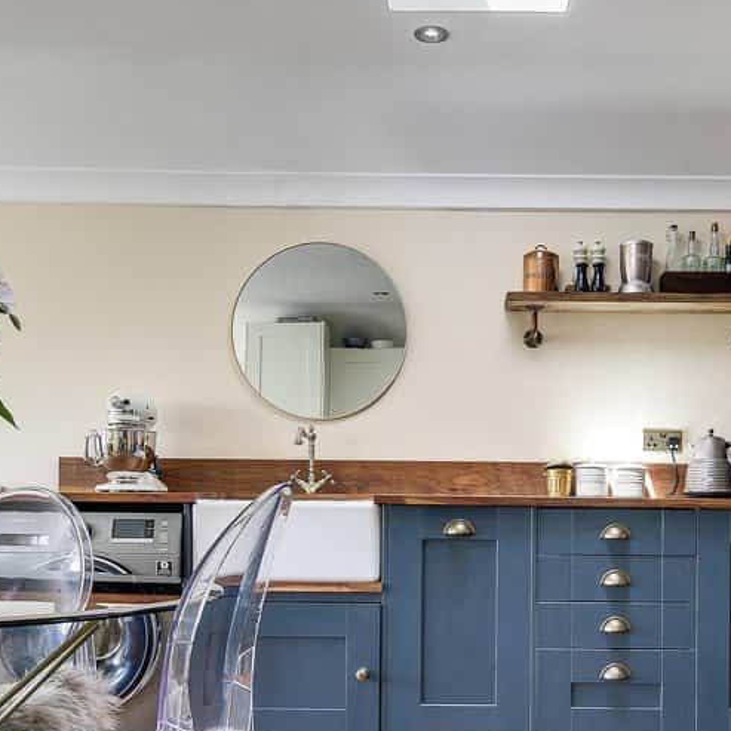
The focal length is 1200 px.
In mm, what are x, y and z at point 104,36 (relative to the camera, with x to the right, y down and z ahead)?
(-770, -978, 3627)

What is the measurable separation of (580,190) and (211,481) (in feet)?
5.88

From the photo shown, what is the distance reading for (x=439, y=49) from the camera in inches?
144

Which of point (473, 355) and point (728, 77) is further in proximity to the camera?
point (473, 355)

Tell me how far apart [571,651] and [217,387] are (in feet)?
5.60

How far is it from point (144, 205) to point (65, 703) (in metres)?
2.94

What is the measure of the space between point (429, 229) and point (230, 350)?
898mm

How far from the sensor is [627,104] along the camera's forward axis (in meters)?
4.00

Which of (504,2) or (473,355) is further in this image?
(473,355)

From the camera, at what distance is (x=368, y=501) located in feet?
12.8

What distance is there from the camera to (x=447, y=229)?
4.64m

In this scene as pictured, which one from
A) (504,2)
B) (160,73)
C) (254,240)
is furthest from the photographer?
(254,240)

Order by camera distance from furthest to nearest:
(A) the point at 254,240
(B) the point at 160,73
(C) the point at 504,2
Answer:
(A) the point at 254,240 > (B) the point at 160,73 > (C) the point at 504,2

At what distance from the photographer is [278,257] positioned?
4682 mm

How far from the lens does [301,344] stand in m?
4.66

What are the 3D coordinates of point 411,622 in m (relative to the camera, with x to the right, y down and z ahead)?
(0.15, 0.82, 3.84)

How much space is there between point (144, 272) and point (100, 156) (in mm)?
466

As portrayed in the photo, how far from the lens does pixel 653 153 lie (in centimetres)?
435

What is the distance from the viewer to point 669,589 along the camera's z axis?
3.80m

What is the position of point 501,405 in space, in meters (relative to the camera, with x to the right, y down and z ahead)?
(0.52, 0.15, 4.57)

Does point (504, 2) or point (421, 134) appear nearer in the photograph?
point (504, 2)

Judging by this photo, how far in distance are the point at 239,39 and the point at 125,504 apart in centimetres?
157

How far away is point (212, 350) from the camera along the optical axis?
4.69 m
